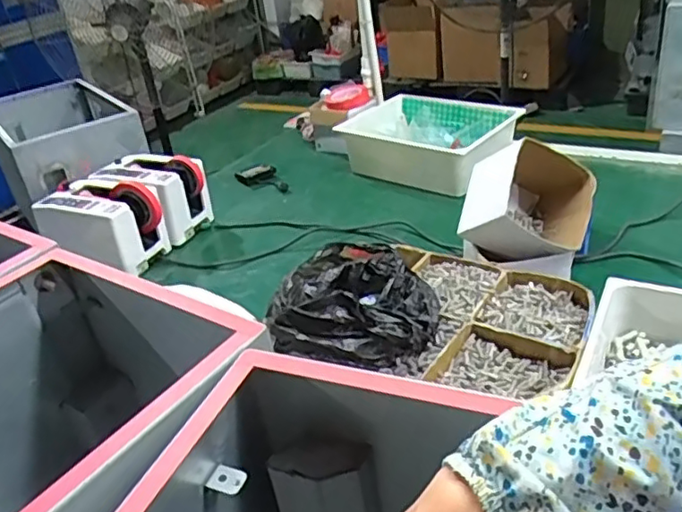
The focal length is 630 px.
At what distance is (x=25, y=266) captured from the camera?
0.637 meters

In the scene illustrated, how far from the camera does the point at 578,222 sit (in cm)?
88.9

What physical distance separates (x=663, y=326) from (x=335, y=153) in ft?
3.032

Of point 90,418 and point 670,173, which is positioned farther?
point 670,173

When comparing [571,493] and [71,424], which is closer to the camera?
[571,493]

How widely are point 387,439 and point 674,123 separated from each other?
52.99 inches

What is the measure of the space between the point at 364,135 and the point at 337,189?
132mm

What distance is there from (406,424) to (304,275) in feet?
1.251

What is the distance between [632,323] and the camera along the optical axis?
0.817m

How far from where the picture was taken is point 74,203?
1.145 m

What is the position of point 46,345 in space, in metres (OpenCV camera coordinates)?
(-0.313, 0.096, 0.669)

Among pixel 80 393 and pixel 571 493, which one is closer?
pixel 571 493

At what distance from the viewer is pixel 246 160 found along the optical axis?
1550 mm

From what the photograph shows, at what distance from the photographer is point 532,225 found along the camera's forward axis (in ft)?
3.146

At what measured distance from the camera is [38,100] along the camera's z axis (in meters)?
1.701

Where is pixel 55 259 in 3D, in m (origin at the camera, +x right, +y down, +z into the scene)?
(-0.292, 0.003, 0.644)

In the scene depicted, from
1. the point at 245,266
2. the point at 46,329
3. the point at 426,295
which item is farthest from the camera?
the point at 245,266

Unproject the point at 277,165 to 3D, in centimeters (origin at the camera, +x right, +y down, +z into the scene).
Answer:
(-15.6, -22.4, 155.1)

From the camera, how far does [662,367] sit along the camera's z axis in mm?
341

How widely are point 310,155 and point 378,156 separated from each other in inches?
10.27

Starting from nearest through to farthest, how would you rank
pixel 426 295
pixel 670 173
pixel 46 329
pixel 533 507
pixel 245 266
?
pixel 533 507 → pixel 46 329 → pixel 426 295 → pixel 245 266 → pixel 670 173

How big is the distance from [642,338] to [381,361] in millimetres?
355

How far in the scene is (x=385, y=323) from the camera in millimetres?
725
